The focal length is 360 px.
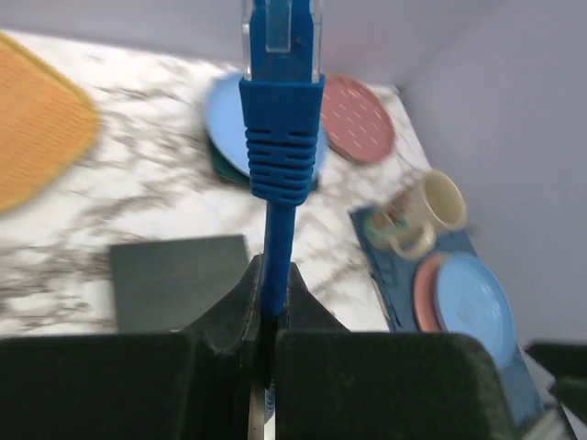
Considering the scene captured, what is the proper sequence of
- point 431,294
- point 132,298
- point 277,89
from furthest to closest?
point 431,294, point 132,298, point 277,89

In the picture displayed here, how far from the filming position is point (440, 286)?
0.614 metres

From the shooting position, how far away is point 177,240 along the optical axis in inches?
16.20

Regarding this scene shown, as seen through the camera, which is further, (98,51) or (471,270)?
(471,270)

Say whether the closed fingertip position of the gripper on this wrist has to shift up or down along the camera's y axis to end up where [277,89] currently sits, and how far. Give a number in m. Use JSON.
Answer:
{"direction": "up", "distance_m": 0.046}

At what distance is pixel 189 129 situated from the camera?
19.94 inches

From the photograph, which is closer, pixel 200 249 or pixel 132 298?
pixel 132 298

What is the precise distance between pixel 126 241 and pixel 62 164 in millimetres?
104

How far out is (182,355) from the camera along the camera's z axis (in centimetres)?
3.6

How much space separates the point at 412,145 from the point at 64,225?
2.163 feet

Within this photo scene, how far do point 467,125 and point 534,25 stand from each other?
198mm

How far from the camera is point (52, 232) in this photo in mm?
375

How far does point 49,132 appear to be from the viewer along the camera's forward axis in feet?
1.308

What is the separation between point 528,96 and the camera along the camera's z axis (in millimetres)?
649

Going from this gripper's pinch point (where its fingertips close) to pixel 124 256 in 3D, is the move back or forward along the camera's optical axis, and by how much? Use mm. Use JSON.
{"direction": "forward", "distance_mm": 228}

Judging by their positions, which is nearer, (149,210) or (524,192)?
(149,210)

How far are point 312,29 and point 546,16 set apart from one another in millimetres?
764

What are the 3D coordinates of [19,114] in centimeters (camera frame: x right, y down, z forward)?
(-30.5, -12.2, 39.3)

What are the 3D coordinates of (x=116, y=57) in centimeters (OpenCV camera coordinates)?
(-24.9, -23.1, 49.2)

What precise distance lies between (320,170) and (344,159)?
0.219 ft

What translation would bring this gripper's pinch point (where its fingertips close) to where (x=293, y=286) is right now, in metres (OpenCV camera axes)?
(0.006, 0.001, -0.038)

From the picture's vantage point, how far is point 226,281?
0.423 meters

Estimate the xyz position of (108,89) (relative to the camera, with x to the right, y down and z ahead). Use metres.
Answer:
(-0.246, -0.178, 0.468)

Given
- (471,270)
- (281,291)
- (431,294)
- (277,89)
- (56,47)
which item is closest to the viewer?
(277,89)

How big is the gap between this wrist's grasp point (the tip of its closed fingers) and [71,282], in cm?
31.5

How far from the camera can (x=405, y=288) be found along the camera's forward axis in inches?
23.23

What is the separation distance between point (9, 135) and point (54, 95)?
6.9 centimetres
